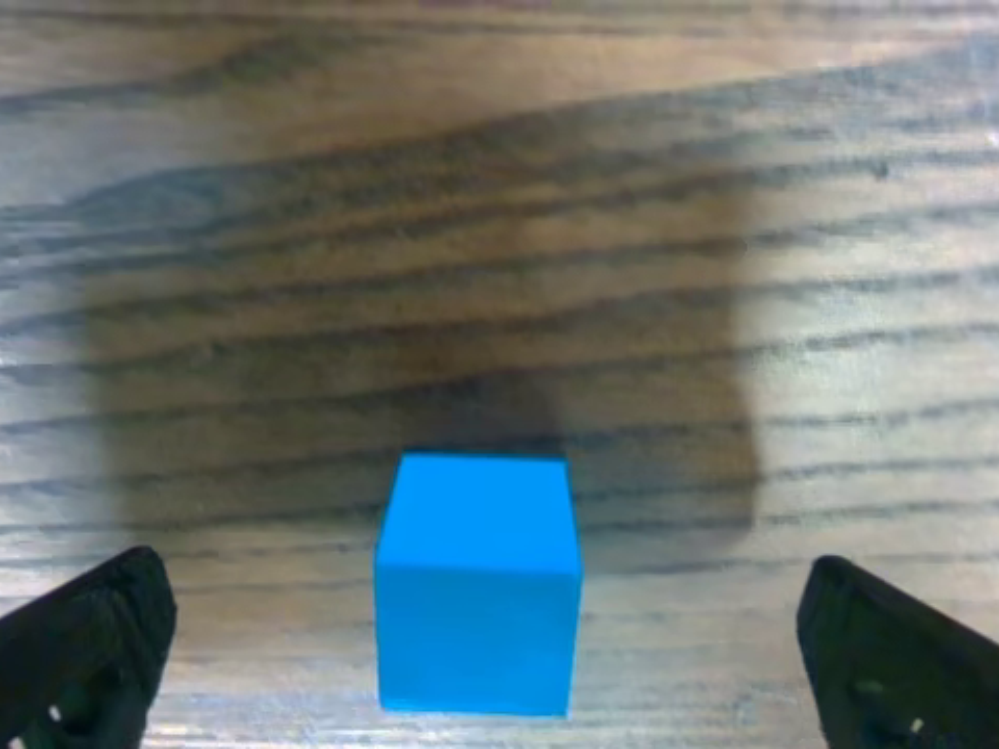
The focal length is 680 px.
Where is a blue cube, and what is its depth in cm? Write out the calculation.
Pixel: (477, 558)
Edges: (374, 580), (580, 588)
Size in pixels = √((580 − 374)² + (588 − 580)²) = 206 px
Actual size ≈ 2.5 cm
Distance = focal length × actual size ÷ size in pixels = 680 × 2.5 ÷ 206 = 8.3 cm
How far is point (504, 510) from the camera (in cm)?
9.1
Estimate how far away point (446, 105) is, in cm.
8.4
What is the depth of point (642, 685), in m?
0.121
